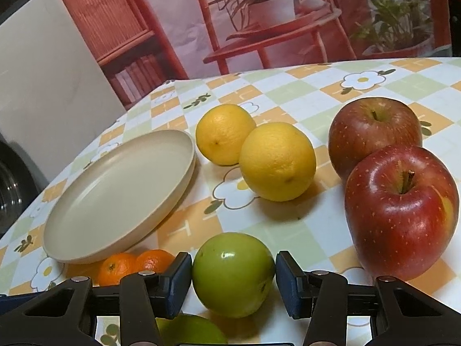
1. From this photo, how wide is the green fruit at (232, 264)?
1.5 in
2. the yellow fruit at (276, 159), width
2.2 in
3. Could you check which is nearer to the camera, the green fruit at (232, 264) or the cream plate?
the green fruit
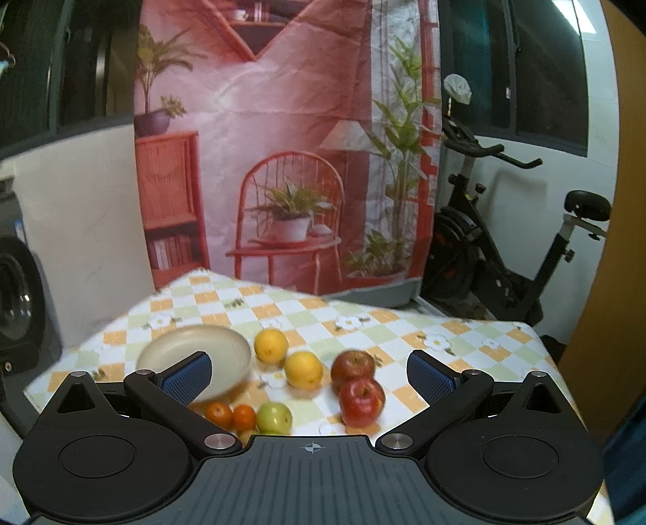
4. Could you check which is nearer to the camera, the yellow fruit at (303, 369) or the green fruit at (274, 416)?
the green fruit
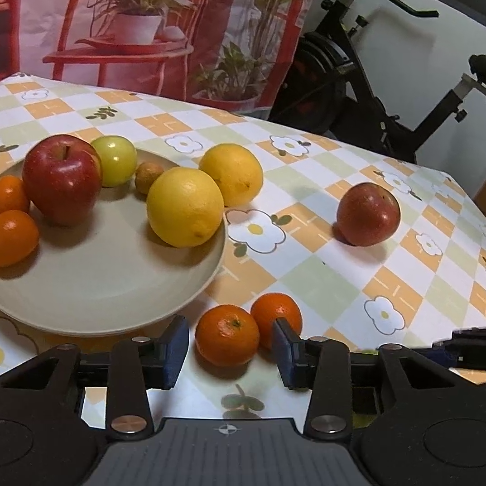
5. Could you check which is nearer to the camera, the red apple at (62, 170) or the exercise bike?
the red apple
